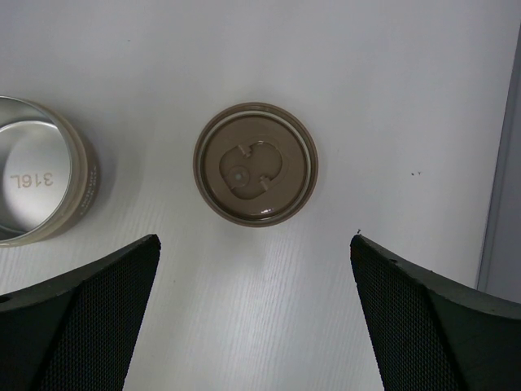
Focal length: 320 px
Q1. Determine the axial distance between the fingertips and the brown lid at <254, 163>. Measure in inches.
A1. 5.5 in

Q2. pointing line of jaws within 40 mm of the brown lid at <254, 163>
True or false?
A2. false

